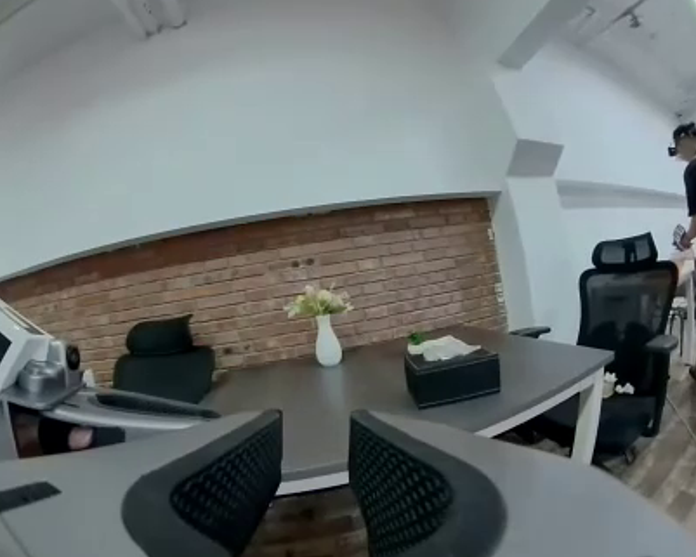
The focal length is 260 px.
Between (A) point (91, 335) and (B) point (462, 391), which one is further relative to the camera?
(A) point (91, 335)

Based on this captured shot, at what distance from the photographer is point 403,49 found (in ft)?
4.170

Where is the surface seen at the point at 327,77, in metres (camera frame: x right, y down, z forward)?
(-0.082, -1.032, 1.155)

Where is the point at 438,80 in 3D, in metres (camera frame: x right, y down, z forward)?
(0.547, -1.137, 1.298)

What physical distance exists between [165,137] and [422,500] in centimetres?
144.9

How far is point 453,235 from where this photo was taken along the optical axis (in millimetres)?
1388

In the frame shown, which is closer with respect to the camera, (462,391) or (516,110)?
(462,391)

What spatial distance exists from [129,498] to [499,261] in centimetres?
167.3

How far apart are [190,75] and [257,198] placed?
0.822 m

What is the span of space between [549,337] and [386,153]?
1.285 meters

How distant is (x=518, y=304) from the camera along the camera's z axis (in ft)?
4.378

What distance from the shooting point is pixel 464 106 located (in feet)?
4.330

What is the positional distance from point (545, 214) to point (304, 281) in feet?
4.520

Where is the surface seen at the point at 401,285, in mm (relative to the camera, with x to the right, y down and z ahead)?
(268, 35, 1305)

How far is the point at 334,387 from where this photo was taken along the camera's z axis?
30.49 inches

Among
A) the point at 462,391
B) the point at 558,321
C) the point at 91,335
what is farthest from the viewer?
the point at 558,321

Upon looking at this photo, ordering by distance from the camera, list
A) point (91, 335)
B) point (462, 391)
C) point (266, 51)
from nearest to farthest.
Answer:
1. point (462, 391)
2. point (91, 335)
3. point (266, 51)

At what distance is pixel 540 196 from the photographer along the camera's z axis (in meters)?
1.312

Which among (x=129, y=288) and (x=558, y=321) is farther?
(x=558, y=321)

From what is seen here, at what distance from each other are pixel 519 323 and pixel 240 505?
5.288ft

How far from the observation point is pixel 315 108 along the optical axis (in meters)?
1.129

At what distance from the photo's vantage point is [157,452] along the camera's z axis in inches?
2.27

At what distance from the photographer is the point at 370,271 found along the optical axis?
1277mm
